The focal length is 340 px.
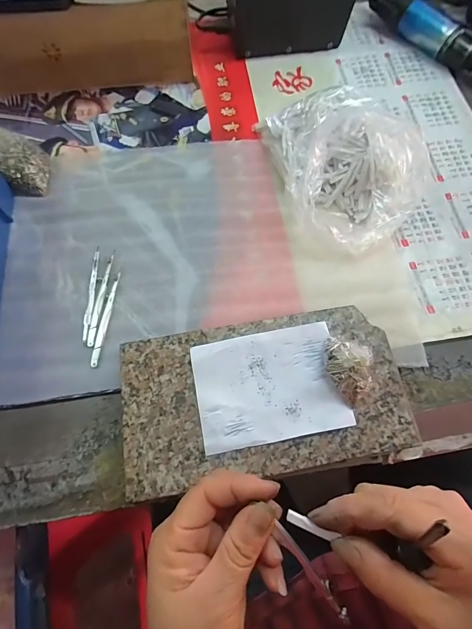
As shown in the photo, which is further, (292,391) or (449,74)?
(449,74)

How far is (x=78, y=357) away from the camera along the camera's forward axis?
33.5 centimetres

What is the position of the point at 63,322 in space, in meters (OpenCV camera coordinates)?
(-0.178, 0.009, 0.349)

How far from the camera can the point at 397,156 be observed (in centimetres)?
36.4

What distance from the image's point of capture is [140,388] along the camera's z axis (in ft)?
0.98

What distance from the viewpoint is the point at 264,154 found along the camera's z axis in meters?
0.42

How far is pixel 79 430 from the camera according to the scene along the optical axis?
317 millimetres

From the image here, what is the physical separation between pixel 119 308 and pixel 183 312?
68 millimetres

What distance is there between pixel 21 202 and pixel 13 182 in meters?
0.02

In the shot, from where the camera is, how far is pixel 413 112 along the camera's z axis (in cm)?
45.1

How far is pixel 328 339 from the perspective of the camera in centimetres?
30.7

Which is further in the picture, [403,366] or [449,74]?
[449,74]

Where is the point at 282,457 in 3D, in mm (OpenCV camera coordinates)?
(38, 117, 276)

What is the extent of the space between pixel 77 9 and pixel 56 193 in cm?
20.1

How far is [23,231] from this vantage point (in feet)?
1.28

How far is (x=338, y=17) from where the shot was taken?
1.489 ft

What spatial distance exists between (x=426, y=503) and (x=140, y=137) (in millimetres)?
477

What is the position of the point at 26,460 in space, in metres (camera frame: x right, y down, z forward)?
(-0.191, 0.134, 0.309)

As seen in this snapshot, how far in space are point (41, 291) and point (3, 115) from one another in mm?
277

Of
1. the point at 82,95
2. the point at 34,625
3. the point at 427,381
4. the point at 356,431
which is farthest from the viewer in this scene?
the point at 82,95

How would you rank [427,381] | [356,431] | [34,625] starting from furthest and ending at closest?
[34,625] > [427,381] > [356,431]

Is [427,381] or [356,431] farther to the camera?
[427,381]

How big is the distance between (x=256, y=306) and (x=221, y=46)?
1.373 feet
